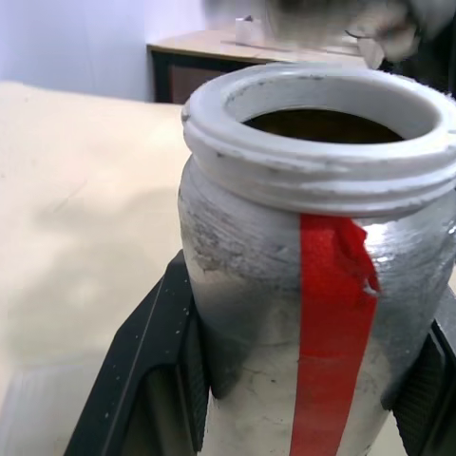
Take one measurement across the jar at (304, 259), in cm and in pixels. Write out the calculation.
Physical size ≈ 4.2 cm
Endpoints: (185, 259), (453, 259)
Size in the image = 453 - 185 = 268 px
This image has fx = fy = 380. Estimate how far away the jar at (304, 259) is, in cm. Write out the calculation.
Distance = focal length * physical size / size in the image = 380 * 4.2 / 268 = 6.0 cm
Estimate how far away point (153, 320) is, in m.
0.064
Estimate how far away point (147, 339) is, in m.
0.061
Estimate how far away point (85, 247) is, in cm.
31.1
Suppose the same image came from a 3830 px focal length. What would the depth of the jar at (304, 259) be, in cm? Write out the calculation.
Distance = focal length * physical size / size in the image = 3830 * 4.2 / 268 = 60.0 cm
